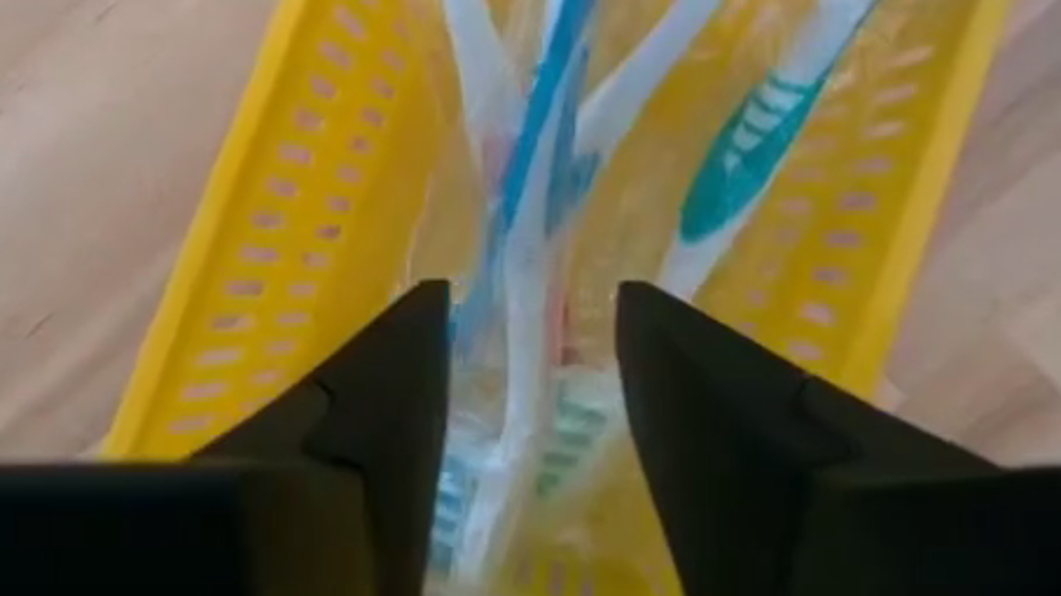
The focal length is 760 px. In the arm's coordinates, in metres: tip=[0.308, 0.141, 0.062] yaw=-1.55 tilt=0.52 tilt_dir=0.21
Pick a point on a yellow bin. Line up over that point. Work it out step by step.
Yellow bin: at (288, 162)
Spot straight below the gripper: (546, 317)
Gap right in the picture ~ -0.045 m
Gap up in the picture ~ 0.028 m
Picture right, in the arm's axes = (cos(yaw), sin(yaw)) = (cos(-1.55), sin(-1.55)) = (0.021, -1.000)
Picture up, in the arm's axes = (-sin(yaw), cos(yaw)) = (1.000, 0.021)
Move = gap right * picture right + gap up * picture up = -0.045 * (0.021, -1.000) + 0.028 * (1.000, 0.021) = (0.027, 0.046) m
Goal = tip + move = (0.308, 0.141) + (0.027, 0.046) = (0.335, 0.187) m
Length of the move = sqrt(0.027**2 + 0.046**2) = 0.053 m
Already lined up (within 0.02 m)? 0.053 >= 0.02, so no
